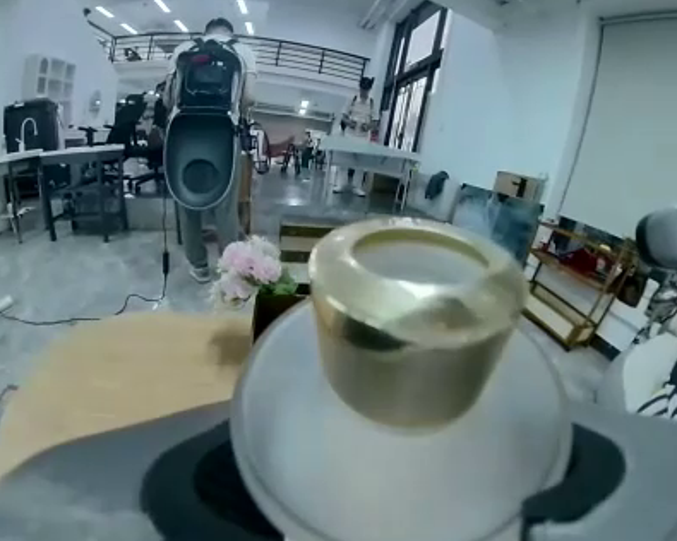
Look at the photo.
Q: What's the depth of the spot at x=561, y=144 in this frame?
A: 4.4 feet
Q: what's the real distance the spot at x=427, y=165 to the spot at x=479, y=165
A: 3.3 feet
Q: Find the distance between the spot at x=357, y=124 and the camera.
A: 10.0 feet
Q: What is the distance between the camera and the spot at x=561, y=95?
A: 4.1 feet
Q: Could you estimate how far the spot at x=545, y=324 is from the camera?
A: 4.3 feet
